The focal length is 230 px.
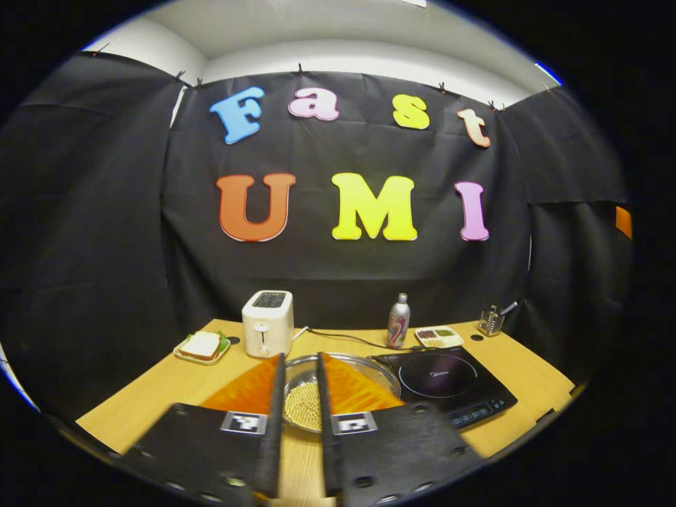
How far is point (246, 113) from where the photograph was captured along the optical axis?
0.783m

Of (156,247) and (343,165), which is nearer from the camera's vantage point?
(156,247)

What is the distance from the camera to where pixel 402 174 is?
36.87 inches

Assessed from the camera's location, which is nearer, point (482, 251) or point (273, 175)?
point (273, 175)

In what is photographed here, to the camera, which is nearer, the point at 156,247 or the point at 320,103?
the point at 156,247

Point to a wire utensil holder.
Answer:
(491,322)

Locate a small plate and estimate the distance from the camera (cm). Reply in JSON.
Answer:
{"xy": [208, 360], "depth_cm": 42.5}

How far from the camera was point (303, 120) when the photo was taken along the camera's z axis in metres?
0.841

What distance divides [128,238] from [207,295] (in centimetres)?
41.8

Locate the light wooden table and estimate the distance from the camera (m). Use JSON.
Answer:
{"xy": [161, 395], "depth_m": 0.264}

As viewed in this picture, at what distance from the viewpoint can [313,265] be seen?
0.868m

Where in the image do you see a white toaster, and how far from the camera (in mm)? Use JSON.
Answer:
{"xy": [267, 322], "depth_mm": 501}

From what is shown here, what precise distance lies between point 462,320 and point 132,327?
1.435 meters

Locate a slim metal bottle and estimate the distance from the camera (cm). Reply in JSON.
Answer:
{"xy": [398, 322], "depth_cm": 60.5}

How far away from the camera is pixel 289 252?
2.789 ft

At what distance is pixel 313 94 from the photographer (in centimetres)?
84.7

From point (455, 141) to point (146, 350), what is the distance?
180.2 cm

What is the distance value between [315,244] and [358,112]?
765mm

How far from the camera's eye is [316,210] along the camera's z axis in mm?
867

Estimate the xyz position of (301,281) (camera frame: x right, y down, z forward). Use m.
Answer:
(-0.142, 0.123, 0.859)

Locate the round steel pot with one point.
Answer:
(304, 404)

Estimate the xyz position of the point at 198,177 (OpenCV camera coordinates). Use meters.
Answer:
(-0.567, -0.366, 0.755)

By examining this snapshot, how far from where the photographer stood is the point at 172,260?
29.36 inches
